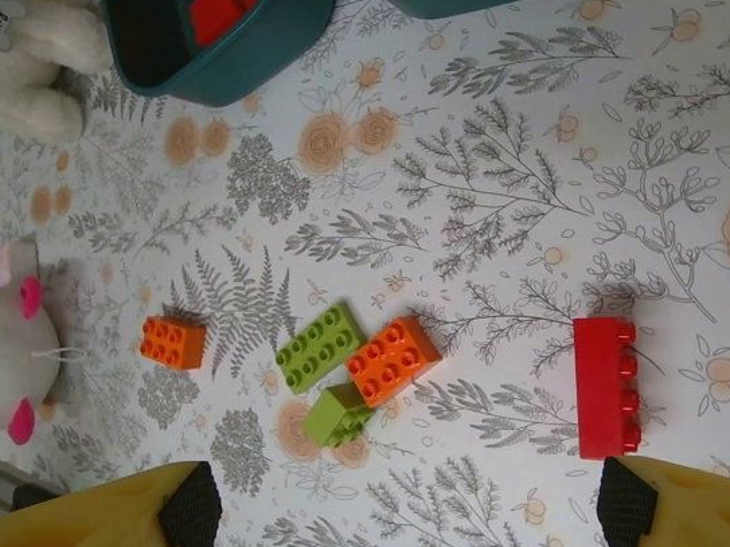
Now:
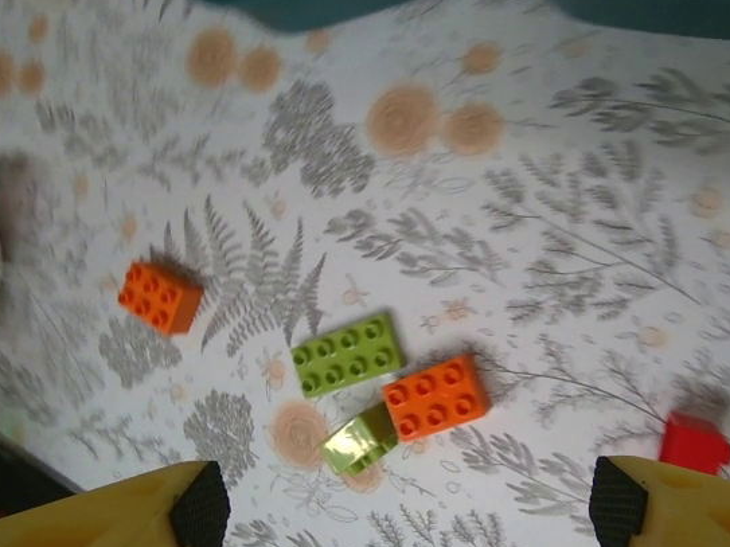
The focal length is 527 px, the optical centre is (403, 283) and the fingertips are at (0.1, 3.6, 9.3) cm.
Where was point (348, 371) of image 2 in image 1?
[319, 359]
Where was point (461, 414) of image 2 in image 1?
[407, 365]
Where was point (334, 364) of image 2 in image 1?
[308, 357]
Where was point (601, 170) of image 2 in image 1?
[480, 129]
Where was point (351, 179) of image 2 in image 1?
[296, 201]
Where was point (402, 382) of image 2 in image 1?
[358, 353]
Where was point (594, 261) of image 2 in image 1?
[493, 206]
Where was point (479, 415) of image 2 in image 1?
[426, 365]
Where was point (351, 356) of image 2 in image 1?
[319, 345]
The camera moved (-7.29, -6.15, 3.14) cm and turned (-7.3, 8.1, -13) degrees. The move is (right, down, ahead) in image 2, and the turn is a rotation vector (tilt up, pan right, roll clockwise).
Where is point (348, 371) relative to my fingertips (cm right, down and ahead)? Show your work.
Match in image 1: (319, 359)
Lens distortion: small
Without the rotation = (319, 359) rotated by (7.3, -8.1, 13) degrees = (234, 263)
Disparity in x = 234 − 348 = -114 px
Pixels from centre = 234 − 403 = -169 px
Depth = (focal length × move right − pixels from centre × move ahead) ÷ disparity = (527 × (-7.29) − (-169) × 3.14) ÷ (-114) = (-3841.83 − (-530.66)) ÷ (-114) = -3311.17 ÷ (-114) = 29.0 cm
Right of the camera = (x − centre x) × depth ÷ focal length = (348 − 403) × 29.0 ÷ 527 = -3.0 cm
Down from the camera = (y − centre y) × depth ÷ focal length = (371 − 283) × 29.0 ÷ 527 = 4.8 cm
Offset = (right, down, depth) − fingertips = (-3.0, 4.8, 29.0) − (0.1, 3.6, 9.3) = (-3.1, 1.2, 19.7) cm
Between the fingers? no
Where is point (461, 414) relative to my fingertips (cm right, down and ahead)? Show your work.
Match in image 1: (407, 365)
Lens distortion: small
Without the rotation = (407, 365) rotated by (7.3, -8.1, 13) degrees = (322, 289)
Disparity in x = 322 − 461 = -139 px
Pixels from centre = 322 − 403 = -81 px
Depth = (focal length × move right − pixels from centre × move ahead) ÷ disparity = (527 × (-7.29) − (-81) × 3.14) ÷ (-139) = (-3841.83 − (-254.34)) ÷ (-139) = -3587.49 ÷ (-139) = 25.8 cm
Right of the camera = (x − centre x) × depth ÷ focal length = (461 − 403) × 25.8 ÷ 527 = 2.8 cm
Down from the camera = (y − centre y) × depth ÷ focal length = (414 − 283) × 25.8 ÷ 527 = 6.4 cm
Offset = (right, down, depth) − fingertips = (2.8, 6.4, 25.8) − (0.1, 3.6, 9.3) = (2.7, 2.8, 16.5) cm
Between the fingers? no
